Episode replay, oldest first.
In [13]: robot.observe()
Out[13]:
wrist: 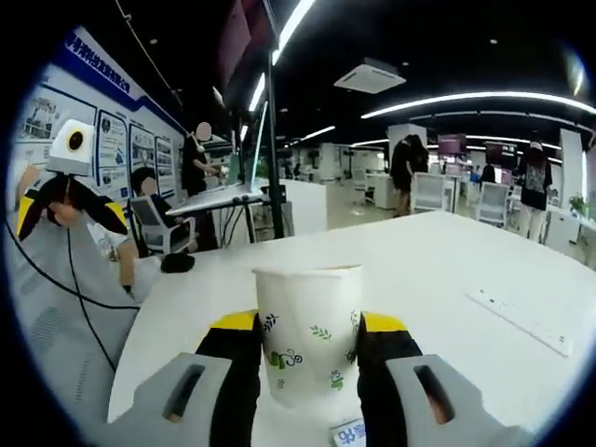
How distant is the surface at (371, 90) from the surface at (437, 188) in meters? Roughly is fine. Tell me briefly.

About 2.2 m, straight-line.

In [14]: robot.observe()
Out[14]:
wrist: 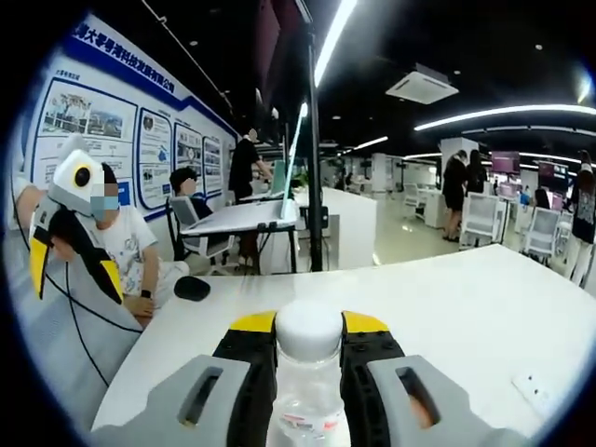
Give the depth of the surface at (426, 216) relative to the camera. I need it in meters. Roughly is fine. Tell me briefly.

Somewhere near 3.6 m.

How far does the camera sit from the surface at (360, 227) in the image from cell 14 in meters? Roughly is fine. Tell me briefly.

Estimated at 1.9 m.

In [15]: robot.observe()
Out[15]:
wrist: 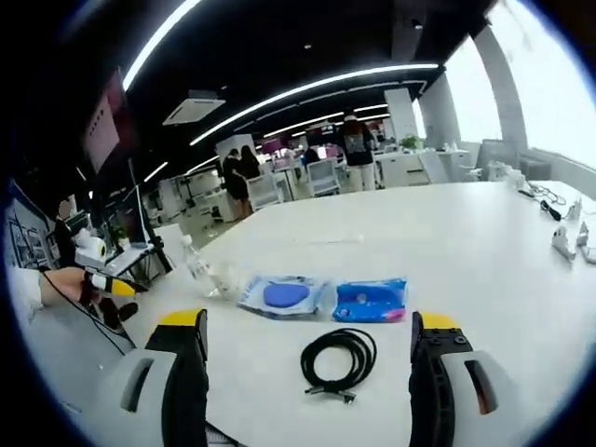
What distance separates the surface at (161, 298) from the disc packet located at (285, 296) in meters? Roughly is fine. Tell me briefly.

About 0.5 m apart.

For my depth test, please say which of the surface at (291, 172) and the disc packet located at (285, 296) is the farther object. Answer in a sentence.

That would be the surface at (291, 172).

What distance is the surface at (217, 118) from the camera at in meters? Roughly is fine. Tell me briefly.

About 4.0 m.

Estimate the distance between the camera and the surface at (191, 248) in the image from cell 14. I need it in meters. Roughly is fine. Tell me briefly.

Roughly 1.6 m.

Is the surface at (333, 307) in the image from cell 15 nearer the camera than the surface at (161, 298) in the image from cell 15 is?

Yes

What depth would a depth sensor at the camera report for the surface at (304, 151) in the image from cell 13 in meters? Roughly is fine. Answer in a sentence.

That's 5.1 m.

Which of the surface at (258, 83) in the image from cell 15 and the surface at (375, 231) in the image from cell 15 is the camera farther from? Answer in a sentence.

It's the surface at (258, 83) in the image from cell 15.

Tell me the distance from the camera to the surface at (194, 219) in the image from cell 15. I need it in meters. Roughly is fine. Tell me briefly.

About 4.8 m from the camera.

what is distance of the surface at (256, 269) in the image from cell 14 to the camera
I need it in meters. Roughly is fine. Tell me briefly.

Roughly 2.0 m.

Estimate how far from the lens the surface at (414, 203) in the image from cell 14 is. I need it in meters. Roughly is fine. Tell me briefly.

Approximately 4.1 m.

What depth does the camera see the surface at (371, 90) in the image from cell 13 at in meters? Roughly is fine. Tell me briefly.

2.9 m or so.

